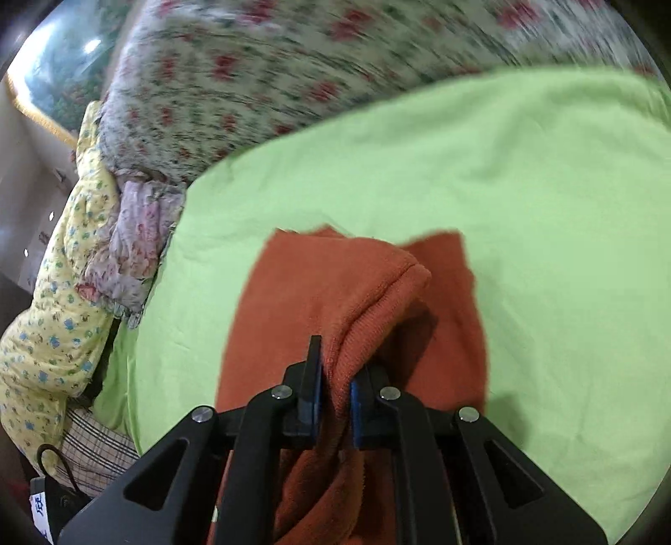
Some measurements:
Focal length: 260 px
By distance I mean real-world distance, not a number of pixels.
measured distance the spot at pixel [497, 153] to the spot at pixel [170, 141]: 52.6 cm.
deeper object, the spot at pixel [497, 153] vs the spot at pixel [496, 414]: The spot at pixel [497, 153].
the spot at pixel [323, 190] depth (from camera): 27.9 cm.
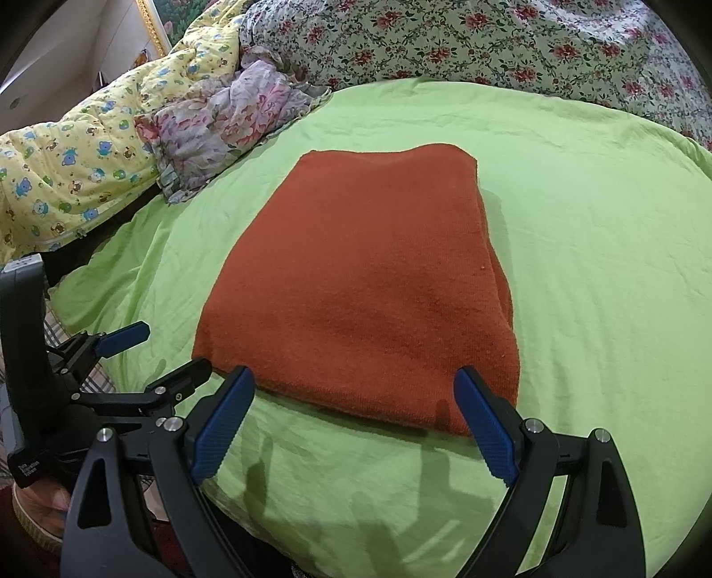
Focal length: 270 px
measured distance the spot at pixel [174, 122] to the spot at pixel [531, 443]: 65.7 cm.
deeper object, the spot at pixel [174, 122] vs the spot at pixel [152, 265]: The spot at pixel [174, 122].
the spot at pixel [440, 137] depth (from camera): 33.5 cm.
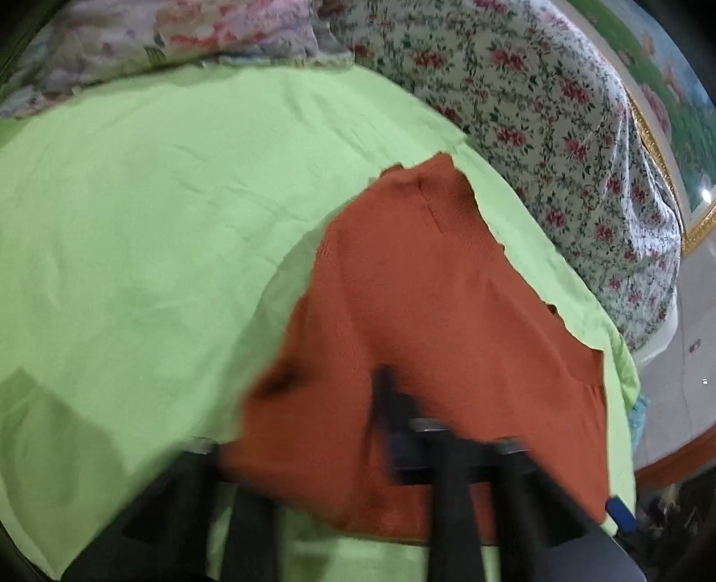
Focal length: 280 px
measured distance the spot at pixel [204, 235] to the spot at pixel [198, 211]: 1.8 cm.
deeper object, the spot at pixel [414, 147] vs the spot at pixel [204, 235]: The spot at pixel [414, 147].
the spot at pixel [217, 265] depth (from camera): 12.7 cm.
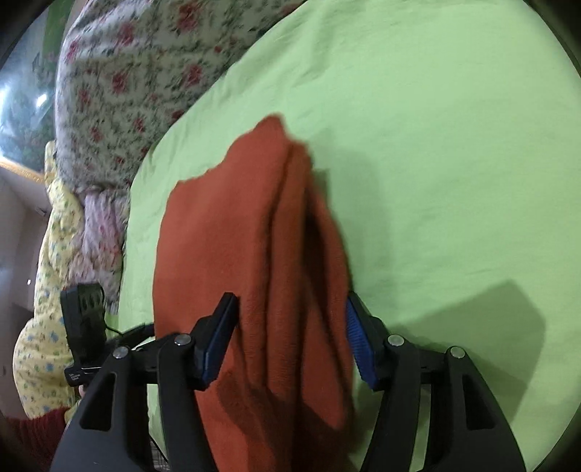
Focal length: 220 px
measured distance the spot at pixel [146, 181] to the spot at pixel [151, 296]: 25.5 cm.
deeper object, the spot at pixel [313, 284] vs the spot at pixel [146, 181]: The spot at pixel [146, 181].
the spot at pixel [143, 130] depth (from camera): 34.2 cm.
